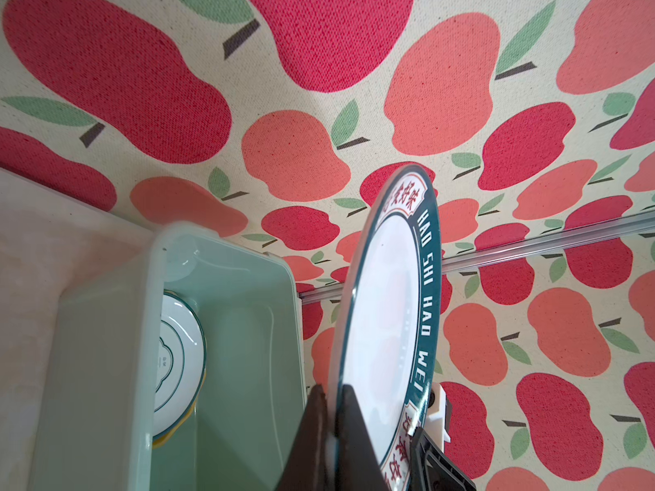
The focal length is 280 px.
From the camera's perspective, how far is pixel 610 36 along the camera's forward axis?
290 millimetres

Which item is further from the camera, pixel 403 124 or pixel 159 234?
pixel 403 124

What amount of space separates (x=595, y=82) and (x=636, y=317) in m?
0.56

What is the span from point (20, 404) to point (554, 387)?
909 mm

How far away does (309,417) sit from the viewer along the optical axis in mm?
77

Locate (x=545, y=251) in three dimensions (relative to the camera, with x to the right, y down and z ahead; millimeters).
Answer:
(572, 15, 713)

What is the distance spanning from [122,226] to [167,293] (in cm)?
11.5

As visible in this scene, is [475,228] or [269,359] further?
[475,228]

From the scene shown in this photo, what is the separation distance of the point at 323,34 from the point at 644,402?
875 millimetres

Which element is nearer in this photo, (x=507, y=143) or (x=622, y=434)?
(x=507, y=143)

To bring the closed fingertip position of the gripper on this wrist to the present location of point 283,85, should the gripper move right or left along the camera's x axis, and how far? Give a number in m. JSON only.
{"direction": "left", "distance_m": 0.047}

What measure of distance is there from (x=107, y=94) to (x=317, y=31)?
8.42 inches

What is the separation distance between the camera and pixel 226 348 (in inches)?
18.75

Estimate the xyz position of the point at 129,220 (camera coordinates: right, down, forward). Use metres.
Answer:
(-0.320, -0.039, 0.448)

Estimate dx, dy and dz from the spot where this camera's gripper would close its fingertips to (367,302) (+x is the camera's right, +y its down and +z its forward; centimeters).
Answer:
(2.0, -2.2, 4.4)

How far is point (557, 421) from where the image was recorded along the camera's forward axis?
60.6 cm

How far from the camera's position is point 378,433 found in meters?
0.16

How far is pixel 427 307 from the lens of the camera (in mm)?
213

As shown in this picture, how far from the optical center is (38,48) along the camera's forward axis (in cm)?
22.8

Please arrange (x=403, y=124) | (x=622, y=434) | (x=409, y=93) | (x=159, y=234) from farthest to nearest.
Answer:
1. (x=622, y=434)
2. (x=403, y=124)
3. (x=409, y=93)
4. (x=159, y=234)

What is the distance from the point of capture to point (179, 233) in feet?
0.89

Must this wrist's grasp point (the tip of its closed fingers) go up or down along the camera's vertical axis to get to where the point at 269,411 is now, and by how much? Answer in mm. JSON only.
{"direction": "down", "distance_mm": 186}

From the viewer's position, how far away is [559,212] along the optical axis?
0.62 metres

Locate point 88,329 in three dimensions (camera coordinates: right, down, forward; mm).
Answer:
(-239, 79, 279)

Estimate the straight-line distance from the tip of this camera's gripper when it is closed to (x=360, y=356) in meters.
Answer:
0.05

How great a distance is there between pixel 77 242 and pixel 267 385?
319 millimetres

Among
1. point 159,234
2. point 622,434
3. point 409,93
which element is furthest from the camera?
point 622,434
